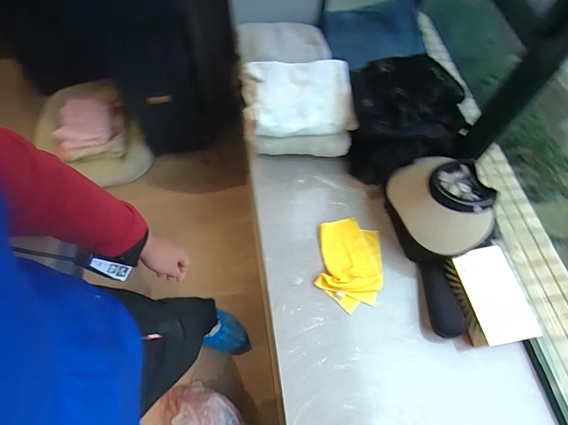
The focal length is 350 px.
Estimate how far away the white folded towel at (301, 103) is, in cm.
94.4
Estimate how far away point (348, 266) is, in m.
0.915
